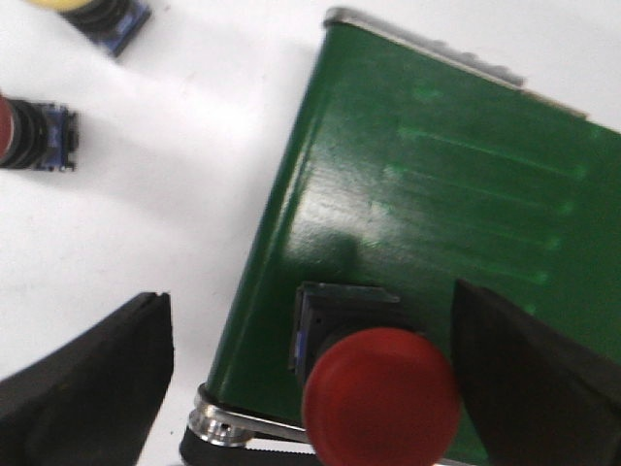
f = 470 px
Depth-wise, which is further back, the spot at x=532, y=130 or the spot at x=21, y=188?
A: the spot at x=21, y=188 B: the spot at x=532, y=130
A

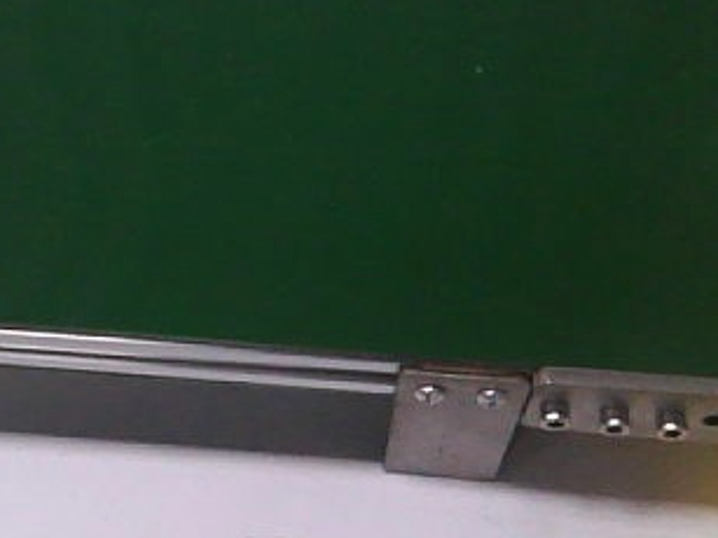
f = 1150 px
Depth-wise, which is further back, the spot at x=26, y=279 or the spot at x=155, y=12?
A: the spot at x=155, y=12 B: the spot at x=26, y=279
A

